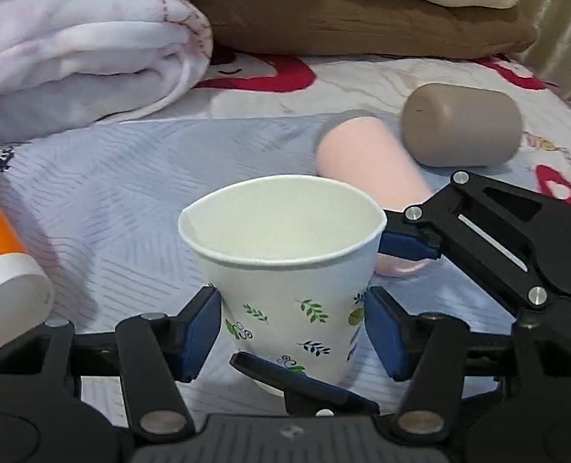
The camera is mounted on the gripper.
nearer the camera? the white paper cup at [284, 277] or the bed at [108, 194]
Tell me briefly.

Should be the white paper cup.

Out of the spot at [92, 345] and the spot at [30, 251], which one is the farther away? Tell me briefly.

Farther: the spot at [30, 251]

How much extra depth does the spot at [553, 49] have over the spot at [252, 38] in millimetres? A rough figure will do. Tell me briefly.

About 504 mm.

